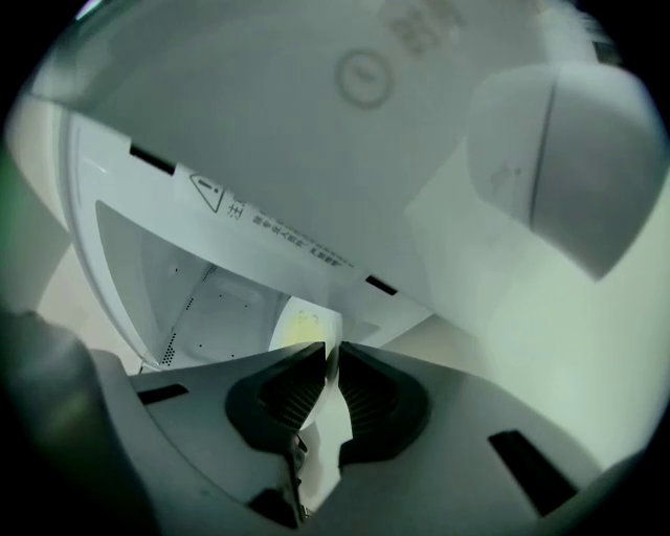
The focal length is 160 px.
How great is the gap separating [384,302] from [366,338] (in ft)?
0.177

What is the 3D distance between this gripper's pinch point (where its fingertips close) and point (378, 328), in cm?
4.1

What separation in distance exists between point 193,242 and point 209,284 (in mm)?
364

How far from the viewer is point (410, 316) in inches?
4.01

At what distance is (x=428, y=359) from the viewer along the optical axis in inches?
4.53

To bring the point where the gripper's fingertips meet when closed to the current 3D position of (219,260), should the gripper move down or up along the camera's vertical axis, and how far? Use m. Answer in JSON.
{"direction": "up", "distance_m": 0.056}

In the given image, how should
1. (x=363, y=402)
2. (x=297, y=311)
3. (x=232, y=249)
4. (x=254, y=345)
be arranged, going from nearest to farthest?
(x=232, y=249)
(x=363, y=402)
(x=297, y=311)
(x=254, y=345)

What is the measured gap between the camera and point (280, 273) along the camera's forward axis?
63 millimetres

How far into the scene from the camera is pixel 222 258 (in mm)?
54

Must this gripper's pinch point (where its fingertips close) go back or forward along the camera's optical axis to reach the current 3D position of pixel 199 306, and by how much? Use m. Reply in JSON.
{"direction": "forward", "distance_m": 0.165}

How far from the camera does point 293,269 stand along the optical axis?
6.2cm

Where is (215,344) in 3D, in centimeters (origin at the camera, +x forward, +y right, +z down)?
(25.4, -23.5, 15.3)

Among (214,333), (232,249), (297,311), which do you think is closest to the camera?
(232,249)

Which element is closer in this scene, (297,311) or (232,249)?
(232,249)

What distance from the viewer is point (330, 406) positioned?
6.77 inches

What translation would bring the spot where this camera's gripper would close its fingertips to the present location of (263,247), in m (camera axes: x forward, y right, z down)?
(-0.053, -0.018, -0.060)

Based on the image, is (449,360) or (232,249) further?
(449,360)

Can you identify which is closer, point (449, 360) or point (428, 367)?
point (428, 367)

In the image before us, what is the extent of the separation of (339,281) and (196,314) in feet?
1.147

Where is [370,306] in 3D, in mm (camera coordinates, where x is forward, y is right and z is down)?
(87, 20, 22)

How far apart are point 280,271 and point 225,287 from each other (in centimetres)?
38.0

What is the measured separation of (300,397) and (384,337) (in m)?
0.079

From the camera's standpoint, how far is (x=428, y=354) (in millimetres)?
117

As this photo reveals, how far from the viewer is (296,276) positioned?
65mm

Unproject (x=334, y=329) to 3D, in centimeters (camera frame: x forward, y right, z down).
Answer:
(11.3, 0.1, 4.5)

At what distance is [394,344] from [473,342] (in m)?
0.076

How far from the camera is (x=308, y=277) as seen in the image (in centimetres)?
6.6
